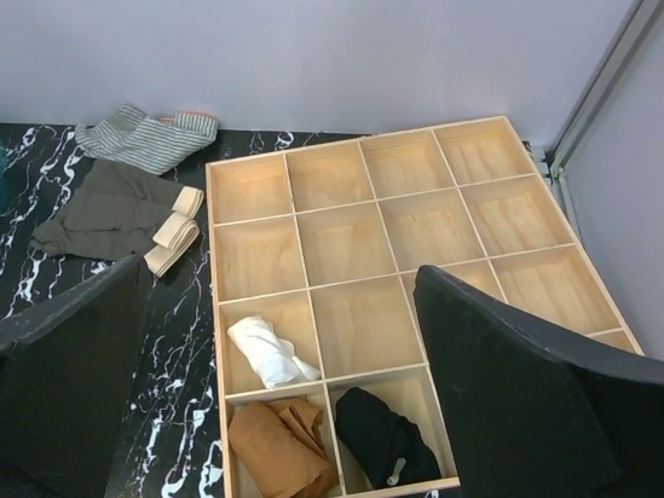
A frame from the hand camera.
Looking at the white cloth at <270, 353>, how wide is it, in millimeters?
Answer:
Somewhere near 49 millimeters.
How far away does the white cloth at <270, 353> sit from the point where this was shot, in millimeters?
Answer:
Somewhere near 530 millimeters.
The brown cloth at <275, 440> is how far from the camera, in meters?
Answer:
Estimated at 0.471 meters.
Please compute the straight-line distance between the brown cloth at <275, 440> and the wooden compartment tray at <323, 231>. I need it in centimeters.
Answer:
roughly 28.1 centimeters
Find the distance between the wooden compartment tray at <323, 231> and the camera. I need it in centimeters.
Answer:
65.5 centimeters.
